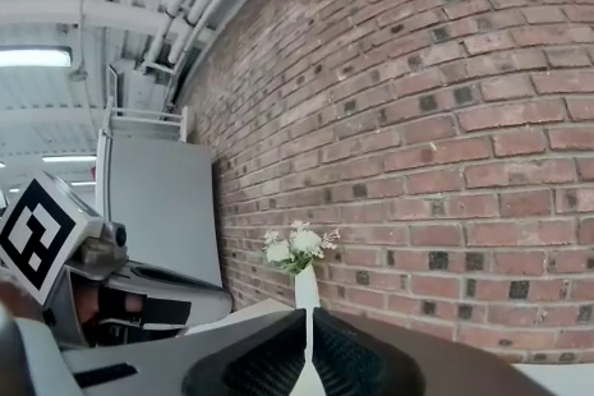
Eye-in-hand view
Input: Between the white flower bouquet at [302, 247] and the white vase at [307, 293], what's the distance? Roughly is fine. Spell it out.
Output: fifteen centimetres
